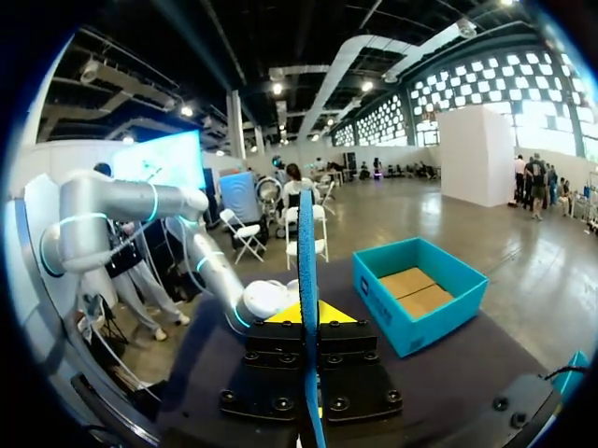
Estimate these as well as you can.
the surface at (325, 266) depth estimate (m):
0.90
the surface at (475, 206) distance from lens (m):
3.71
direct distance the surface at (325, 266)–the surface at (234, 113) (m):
6.11
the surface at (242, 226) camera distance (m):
3.06
